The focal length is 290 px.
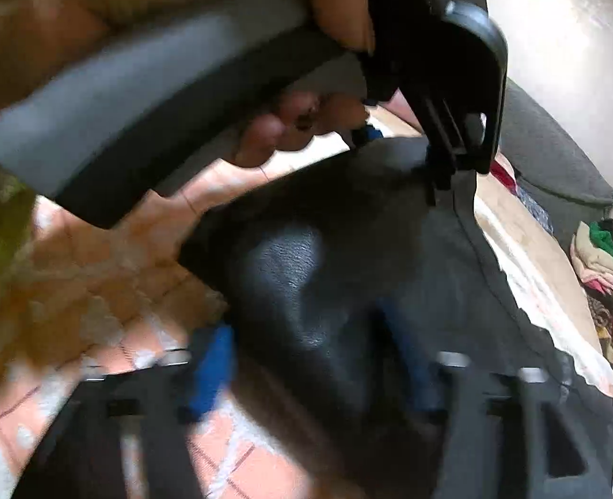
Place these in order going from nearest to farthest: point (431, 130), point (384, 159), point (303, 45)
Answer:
1. point (303, 45)
2. point (431, 130)
3. point (384, 159)

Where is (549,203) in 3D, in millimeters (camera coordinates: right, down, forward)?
(1546, -261, 1362)

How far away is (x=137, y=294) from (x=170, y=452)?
0.261 feet

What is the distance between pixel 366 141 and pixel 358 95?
83mm

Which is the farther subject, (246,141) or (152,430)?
(246,141)

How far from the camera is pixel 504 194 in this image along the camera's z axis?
1.09m

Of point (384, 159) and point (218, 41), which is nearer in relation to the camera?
point (218, 41)

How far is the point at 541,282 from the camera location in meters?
0.45

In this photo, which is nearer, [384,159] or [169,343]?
[169,343]

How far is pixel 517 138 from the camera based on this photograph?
1.40 m

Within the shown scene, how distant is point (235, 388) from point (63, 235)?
10.4 cm

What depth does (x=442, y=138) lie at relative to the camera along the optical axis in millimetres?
131

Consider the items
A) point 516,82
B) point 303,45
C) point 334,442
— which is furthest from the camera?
point 516,82

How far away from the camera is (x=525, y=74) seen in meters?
1.32

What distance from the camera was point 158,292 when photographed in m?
0.11

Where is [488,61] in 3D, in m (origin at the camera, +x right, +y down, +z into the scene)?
(0.060, -0.061, 0.067)

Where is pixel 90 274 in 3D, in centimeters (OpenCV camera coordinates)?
(-9.2, 1.3, 9.9)

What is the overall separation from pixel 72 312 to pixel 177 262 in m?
0.06

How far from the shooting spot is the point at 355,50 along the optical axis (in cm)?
7.7

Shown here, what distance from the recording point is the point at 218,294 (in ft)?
0.41

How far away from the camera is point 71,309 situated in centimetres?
8.4

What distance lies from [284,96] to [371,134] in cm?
11.6

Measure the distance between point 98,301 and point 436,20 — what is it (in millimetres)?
154
